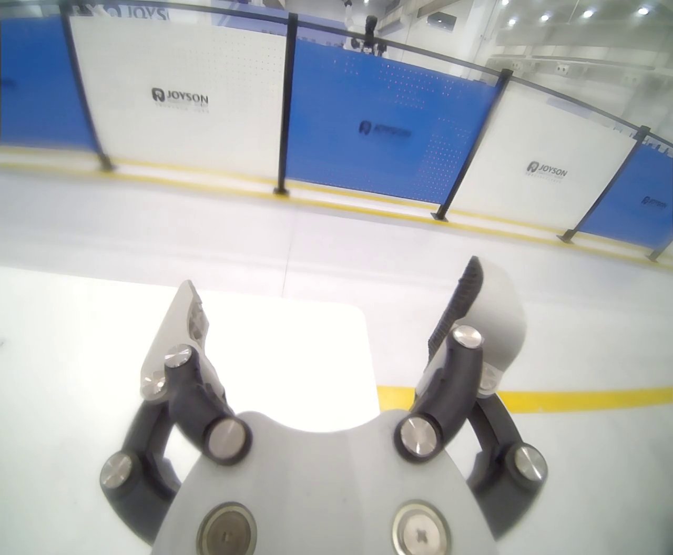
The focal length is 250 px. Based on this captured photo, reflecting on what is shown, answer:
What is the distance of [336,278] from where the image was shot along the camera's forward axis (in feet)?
4.891

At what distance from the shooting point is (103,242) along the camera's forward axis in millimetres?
1390

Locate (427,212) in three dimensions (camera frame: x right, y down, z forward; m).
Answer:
(0.878, -0.478, 2.322)

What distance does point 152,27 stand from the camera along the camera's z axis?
1.442 metres

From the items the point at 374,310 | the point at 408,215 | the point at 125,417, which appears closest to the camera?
the point at 125,417

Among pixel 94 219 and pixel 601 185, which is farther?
pixel 601 185

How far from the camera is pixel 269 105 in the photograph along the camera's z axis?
1.778 metres

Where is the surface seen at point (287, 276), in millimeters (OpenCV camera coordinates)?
(-255, 69, 1437)

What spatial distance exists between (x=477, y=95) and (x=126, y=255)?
2.509m

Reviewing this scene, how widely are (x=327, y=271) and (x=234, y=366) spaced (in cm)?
116.3

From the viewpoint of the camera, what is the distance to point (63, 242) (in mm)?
1341

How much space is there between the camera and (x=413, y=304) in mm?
1446

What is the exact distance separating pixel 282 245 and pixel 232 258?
1.032 ft

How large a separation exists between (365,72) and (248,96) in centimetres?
81.9

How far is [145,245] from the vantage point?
1.428 metres

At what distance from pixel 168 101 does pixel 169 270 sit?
1285 mm

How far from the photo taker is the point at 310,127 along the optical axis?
1871 mm

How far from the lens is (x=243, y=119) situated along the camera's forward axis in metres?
1.832

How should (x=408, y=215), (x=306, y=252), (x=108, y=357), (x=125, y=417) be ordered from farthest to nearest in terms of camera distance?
(x=408, y=215) > (x=306, y=252) > (x=108, y=357) > (x=125, y=417)

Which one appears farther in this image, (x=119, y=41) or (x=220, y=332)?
(x=119, y=41)

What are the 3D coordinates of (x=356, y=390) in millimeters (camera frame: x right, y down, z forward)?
(37, 190, 375)

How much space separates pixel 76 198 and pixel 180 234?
86.2 centimetres

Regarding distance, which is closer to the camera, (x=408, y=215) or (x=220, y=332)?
(x=220, y=332)
